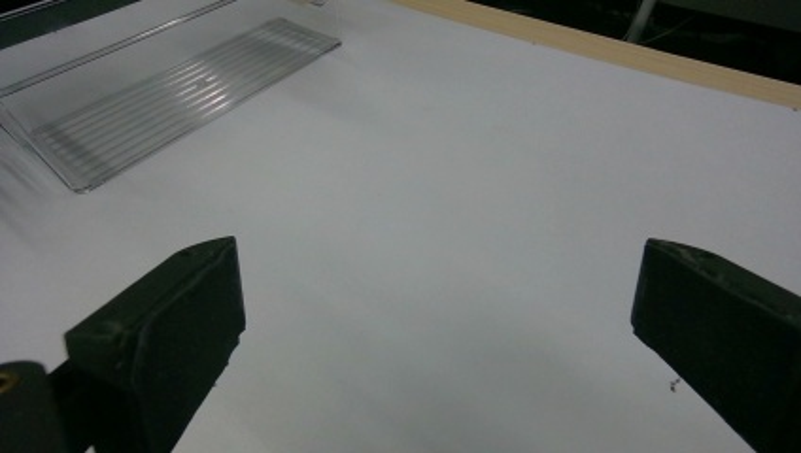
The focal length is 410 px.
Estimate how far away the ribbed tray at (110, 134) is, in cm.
32.7
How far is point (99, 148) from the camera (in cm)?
28.9
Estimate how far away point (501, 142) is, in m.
0.286
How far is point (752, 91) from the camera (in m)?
0.360
